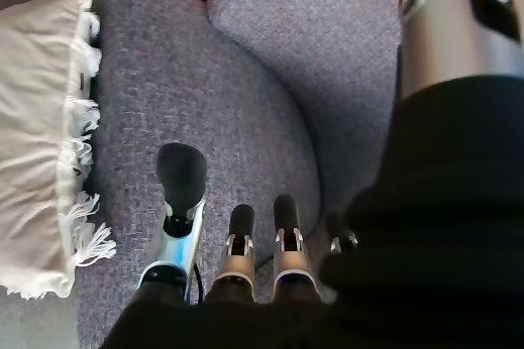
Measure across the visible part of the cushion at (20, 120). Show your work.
Real size ~ 37.4 cm
Edge pixels: (15, 6), (29, 296)
Size in the image = sqrt((29 - 15)**2 + (296 - 6)**2) = 290 px
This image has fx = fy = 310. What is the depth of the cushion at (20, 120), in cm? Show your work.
Distance from the camera = focal length * real size / size in the image = 310 * 37.4 / 290 = 40.0 cm
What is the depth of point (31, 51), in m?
0.404
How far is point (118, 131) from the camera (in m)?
0.435
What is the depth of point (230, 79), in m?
0.644
